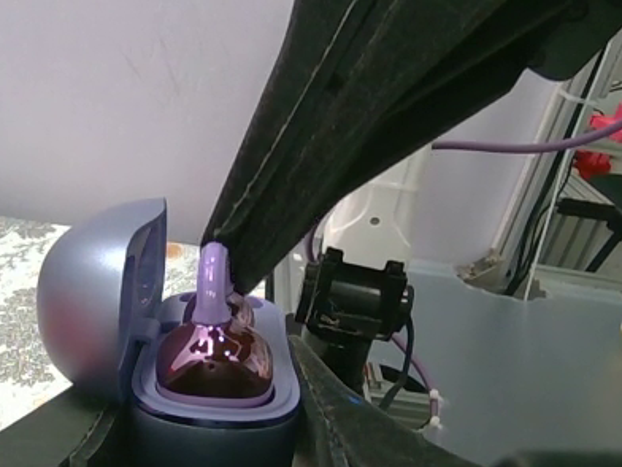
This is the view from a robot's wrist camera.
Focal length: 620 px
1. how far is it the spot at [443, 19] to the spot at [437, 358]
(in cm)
60 centimetres
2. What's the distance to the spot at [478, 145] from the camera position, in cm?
75 centimetres
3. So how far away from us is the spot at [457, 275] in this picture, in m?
0.84 metres
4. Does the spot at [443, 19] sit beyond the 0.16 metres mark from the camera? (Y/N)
N
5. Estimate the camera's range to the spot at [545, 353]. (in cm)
71 centimetres
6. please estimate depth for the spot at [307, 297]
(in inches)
20 inches
